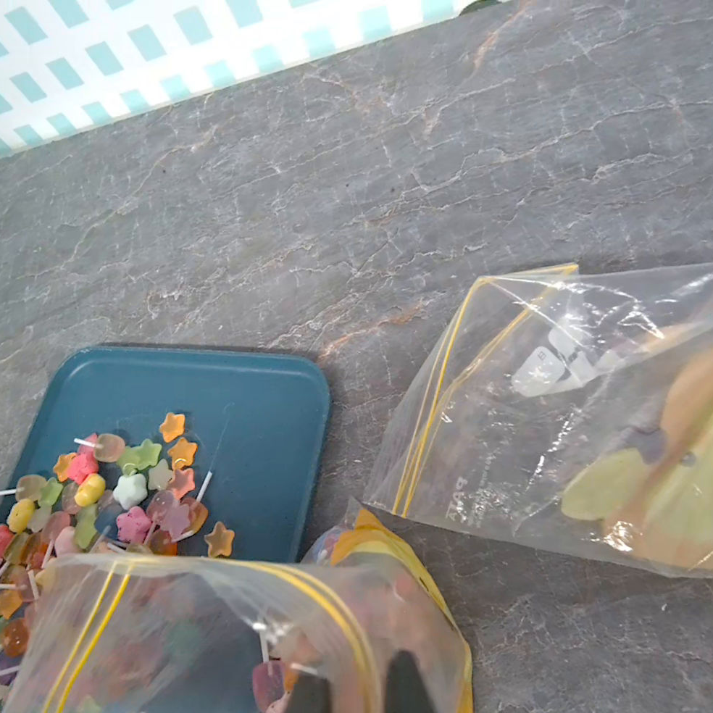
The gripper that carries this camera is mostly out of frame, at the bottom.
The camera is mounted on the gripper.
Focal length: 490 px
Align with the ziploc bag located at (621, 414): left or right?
right
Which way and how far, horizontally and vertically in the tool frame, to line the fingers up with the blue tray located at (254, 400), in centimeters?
left by 7.3, down by 5.8
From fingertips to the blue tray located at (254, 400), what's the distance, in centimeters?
27.8
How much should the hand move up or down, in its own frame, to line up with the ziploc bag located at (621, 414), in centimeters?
down by 3.1
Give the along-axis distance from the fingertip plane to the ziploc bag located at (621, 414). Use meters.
0.184
